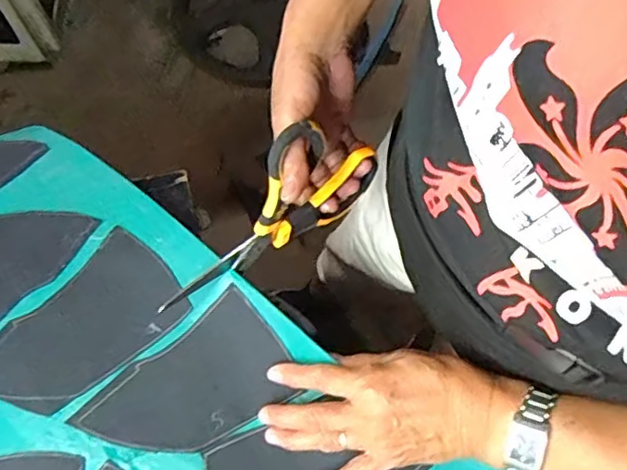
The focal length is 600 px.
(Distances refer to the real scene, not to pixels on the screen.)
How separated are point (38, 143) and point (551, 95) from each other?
0.490 metres

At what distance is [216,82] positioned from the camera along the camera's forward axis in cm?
142.6

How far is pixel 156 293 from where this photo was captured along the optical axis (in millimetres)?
480

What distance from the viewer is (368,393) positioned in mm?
394

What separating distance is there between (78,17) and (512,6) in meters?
1.570

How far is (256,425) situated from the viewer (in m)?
0.444

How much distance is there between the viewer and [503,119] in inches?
9.23

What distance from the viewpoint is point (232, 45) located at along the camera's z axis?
4.760 feet

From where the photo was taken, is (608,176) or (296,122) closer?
(608,176)

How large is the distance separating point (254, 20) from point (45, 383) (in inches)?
46.83

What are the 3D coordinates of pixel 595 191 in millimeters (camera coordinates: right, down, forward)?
(99, -15, 212)

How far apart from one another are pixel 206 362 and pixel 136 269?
9.9 cm

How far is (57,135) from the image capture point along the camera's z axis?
55.8 cm

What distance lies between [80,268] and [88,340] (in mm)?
62

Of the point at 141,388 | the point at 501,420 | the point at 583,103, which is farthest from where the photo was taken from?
the point at 141,388

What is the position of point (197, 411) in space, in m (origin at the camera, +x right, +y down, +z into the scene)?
(-0.087, 0.132, 0.447)

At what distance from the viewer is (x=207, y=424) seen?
44.4cm

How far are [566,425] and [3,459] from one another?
38.7cm

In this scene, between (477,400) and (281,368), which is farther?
(281,368)

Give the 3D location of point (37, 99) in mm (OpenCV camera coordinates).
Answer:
(-710, -349, 1525)

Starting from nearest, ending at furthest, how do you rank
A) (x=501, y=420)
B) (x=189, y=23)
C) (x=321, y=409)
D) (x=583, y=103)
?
1. (x=583, y=103)
2. (x=501, y=420)
3. (x=321, y=409)
4. (x=189, y=23)

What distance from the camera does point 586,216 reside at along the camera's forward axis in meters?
0.219

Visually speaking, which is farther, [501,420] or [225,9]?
[225,9]
